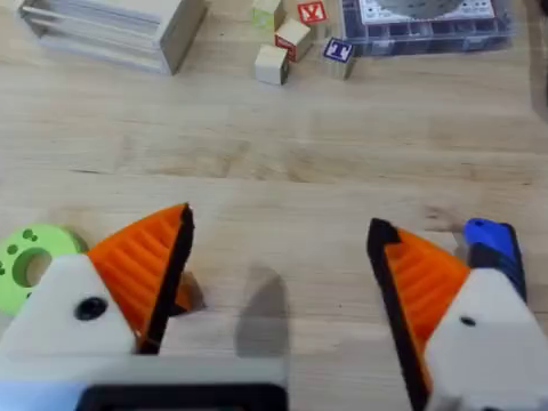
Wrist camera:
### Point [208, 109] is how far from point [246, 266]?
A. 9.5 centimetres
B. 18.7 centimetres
B

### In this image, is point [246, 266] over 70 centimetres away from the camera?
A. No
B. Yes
A

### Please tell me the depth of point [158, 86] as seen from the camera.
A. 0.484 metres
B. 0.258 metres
A

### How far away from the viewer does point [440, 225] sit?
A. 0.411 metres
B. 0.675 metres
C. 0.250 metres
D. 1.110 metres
A

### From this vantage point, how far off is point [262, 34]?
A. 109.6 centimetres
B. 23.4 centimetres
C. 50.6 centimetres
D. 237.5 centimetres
C

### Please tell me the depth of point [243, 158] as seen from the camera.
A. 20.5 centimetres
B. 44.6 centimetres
B

